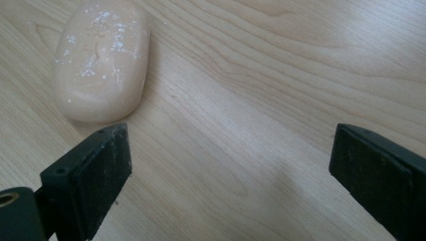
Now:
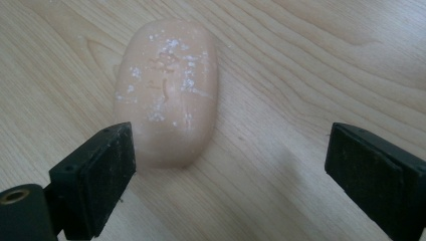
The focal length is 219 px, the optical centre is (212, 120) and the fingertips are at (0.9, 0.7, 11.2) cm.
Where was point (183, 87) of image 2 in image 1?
[112, 48]
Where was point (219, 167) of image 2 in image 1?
[153, 121]
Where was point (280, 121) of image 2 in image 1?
[208, 79]
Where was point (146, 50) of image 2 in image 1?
[81, 21]
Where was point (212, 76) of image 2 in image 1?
[141, 40]
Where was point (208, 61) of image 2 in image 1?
[137, 28]
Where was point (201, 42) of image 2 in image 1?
[131, 13]
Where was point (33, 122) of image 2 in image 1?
out of view
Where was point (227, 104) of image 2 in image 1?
[162, 70]
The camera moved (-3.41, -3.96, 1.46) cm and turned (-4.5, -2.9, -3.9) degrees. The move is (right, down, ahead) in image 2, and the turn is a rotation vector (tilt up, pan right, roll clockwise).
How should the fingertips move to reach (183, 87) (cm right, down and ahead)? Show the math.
Match in image 1: (112, 48)
Lens distortion: small
Corrected for the turn = (112, 48) rotated by (4.5, 2.9, 3.9) degrees = (128, 24)
Parallax in y = 24 - 87 = -63 px
Pixels from centre = 24 - 120 = -96 px
Depth = (focal length · move down - pixels from centre · move ahead) / parallax = (219 · (-3.96) - (-96) · 1.46) / (-63) = (-867.24 - (-140.16)) / (-63) = -727.08 / (-63) = 11.5 cm
Right of the camera = (x - centre x) · depth / focal length = (183 - 212) · 11.5 / 219 = -1.5 cm
Down from the camera = (y - centre y) · depth / focal length = (87 - 120) · 11.5 / 219 = -1.7 cm
Offset = (right, down, depth) - fingertips = (-1.5, -1.7, 11.5) - (0.9, 0.7, 11.2) = (-2.4, -2.4, 0.3) cm
Between the fingers? no
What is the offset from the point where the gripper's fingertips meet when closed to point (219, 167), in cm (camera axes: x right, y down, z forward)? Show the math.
Match in image 1: (153, 121)
Lens distortion: small
Corrected for the turn = (153, 121) rotated by (4.5, 2.9, 3.9) degrees = (165, 100)
Parallax in y = 100 - 167 = -67 px
Pixels from centre = 100 - 120 = -20 px
Depth = (focal length · move down - pixels from centre · move ahead) / parallax = (219 · (-3.96) - (-20) · 1.46) / (-67) = (-867.24 - (-29.2)) / (-67) = -838.04 / (-67) = 12.5 cm
Right of the camera = (x - centre x) · depth / focal length = (219 - 212) · 12.5 / 219 = 0.4 cm
Down from the camera = (y - centre y) · depth / focal length = (167 - 120) · 12.5 / 219 = 2.7 cm
Offset = (right, down, depth) - fingertips = (0.4, 2.7, 12.5) - (0.9, 0.7, 11.2) = (-0.5, 2.0, 1.3) cm
Between the fingers? no
